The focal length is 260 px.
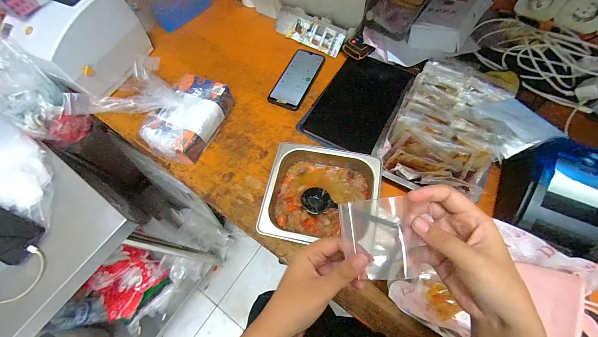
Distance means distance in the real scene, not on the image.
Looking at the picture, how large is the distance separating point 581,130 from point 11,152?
1.169 metres

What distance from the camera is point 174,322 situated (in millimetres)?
1182

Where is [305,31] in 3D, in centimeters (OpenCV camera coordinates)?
(1.7, -36.0, 67.8)

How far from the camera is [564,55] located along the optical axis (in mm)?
573

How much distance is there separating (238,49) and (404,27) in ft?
1.389

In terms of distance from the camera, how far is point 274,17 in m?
0.739

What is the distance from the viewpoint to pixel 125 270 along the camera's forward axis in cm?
90.7

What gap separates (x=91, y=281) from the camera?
824mm

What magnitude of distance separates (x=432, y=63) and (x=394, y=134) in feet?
0.637

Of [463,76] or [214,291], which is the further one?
[214,291]

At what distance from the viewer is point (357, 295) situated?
16.86 inches

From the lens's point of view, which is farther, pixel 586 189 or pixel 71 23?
pixel 71 23

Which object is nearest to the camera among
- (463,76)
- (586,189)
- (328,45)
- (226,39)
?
(586,189)

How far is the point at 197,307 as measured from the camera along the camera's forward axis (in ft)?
4.035

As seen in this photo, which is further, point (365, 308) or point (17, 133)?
point (17, 133)

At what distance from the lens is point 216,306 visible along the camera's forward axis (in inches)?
49.78

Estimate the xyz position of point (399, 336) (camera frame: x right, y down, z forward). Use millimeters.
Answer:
(155, 260, 398)

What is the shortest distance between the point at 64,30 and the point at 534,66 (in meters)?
0.978

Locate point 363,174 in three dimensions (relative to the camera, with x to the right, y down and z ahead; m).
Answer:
(0.112, 0.011, 0.443)

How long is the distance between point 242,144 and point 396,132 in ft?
1.035

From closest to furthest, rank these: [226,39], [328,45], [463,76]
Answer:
[463,76] → [328,45] → [226,39]

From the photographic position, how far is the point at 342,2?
2.003 ft

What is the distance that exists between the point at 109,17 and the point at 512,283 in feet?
2.716
